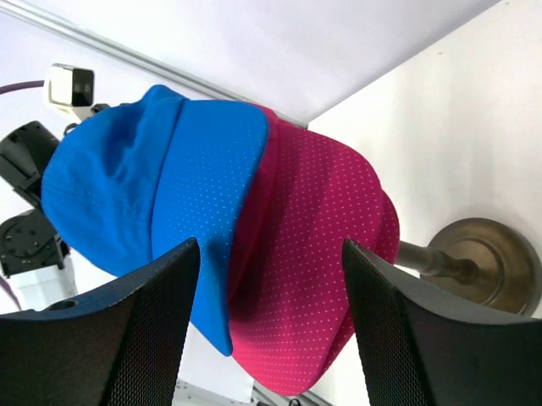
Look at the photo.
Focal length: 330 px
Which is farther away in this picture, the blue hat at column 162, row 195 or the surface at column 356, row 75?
the surface at column 356, row 75
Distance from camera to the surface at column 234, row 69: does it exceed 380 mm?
yes
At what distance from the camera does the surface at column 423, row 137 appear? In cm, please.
about 60.4 cm
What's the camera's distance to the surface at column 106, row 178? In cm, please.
about 21.7 cm
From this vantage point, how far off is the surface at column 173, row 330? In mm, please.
about 111 mm
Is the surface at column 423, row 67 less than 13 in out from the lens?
no
